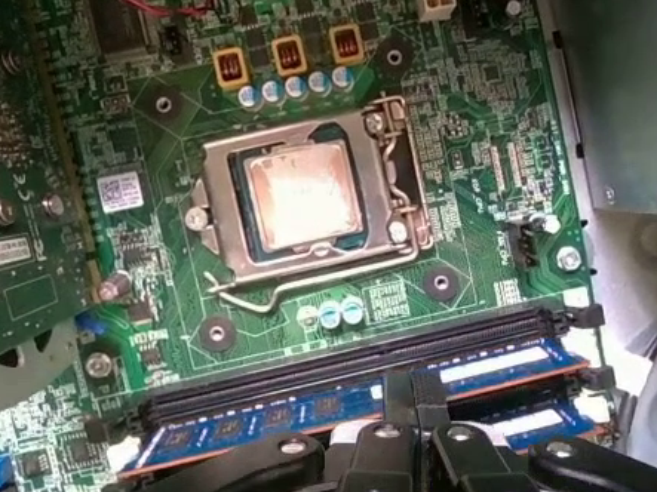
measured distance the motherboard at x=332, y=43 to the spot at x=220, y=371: 110 millimeters
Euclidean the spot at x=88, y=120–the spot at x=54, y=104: 11 millimeters
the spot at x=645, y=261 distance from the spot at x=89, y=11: 203 millimeters
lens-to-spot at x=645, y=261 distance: 200 millimeters
